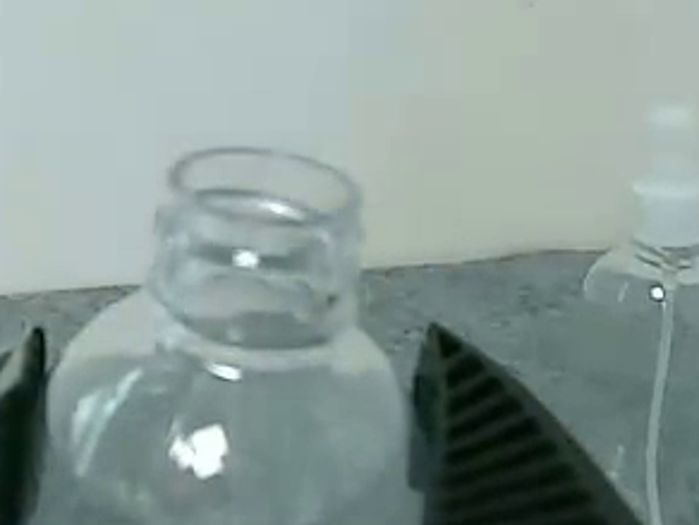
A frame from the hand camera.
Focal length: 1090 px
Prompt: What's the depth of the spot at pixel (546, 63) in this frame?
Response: The spot at pixel (546, 63) sits about 0.476 m away.

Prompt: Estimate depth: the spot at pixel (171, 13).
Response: Looks like 0.409 m.

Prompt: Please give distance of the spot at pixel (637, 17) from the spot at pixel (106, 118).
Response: They're about 0.228 m apart.

